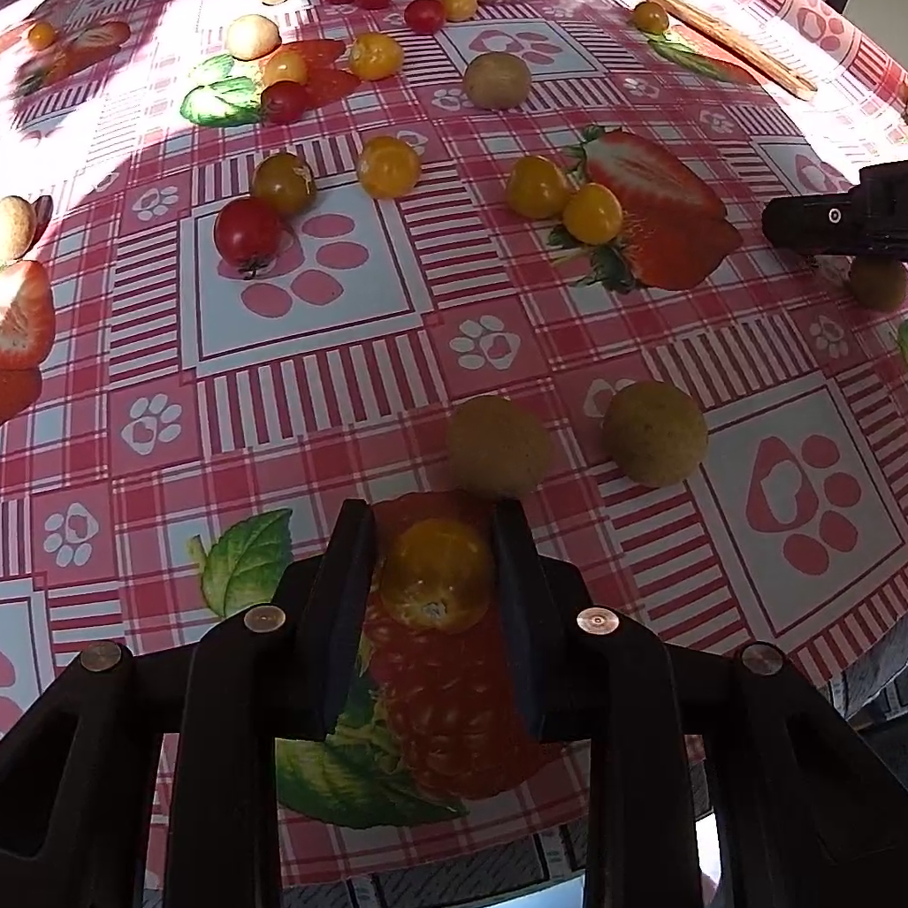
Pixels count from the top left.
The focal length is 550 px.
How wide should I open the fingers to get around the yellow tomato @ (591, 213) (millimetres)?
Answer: 19 millimeters
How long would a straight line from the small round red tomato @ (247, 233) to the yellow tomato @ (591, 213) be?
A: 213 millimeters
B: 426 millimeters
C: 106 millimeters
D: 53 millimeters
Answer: C
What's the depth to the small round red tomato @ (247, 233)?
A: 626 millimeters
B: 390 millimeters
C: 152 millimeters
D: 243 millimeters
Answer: C
